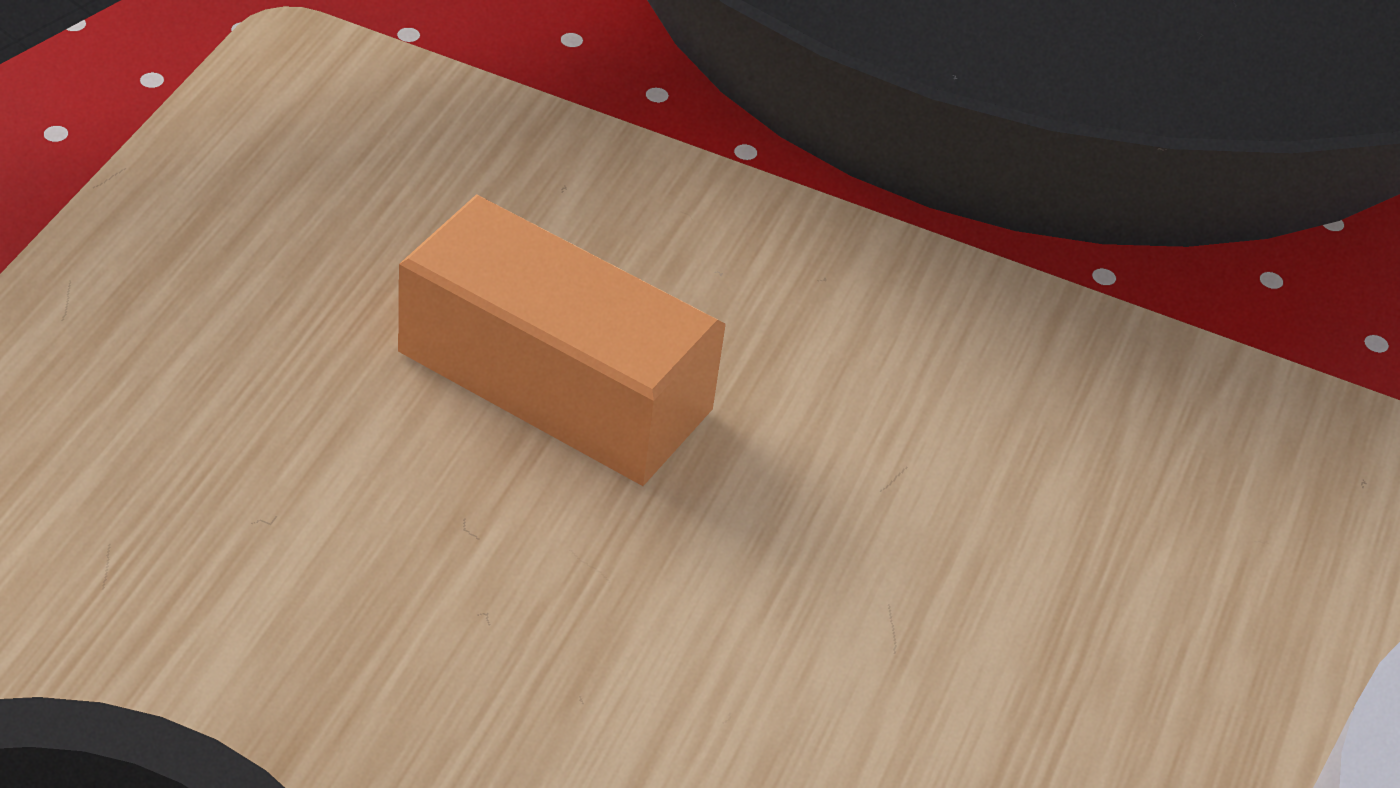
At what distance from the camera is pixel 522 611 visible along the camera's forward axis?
0.382 meters

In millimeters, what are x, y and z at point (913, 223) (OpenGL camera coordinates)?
(41, 32, -455)

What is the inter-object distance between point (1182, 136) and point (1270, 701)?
0.441ft

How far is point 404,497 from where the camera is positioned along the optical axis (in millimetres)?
396

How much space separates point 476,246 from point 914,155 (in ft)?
0.281

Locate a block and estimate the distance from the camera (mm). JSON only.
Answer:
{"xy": [559, 338], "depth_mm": 392}

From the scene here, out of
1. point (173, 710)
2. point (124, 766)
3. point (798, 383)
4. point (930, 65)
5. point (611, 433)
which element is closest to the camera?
point (124, 766)

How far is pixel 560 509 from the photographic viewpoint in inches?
15.66

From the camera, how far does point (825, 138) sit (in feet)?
1.484

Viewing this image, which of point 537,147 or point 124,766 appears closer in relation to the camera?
point 124,766

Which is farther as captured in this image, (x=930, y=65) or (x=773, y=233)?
(x=930, y=65)

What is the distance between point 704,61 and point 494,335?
3.70 inches

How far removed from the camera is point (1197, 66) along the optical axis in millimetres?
490

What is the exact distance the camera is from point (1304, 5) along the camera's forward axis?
0.508 meters

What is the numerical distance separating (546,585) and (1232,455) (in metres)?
0.125

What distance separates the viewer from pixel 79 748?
11.84 inches

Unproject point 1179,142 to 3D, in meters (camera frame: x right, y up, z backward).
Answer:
(0.082, 0.043, -0.409)

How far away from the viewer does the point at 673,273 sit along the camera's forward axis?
1.439 ft
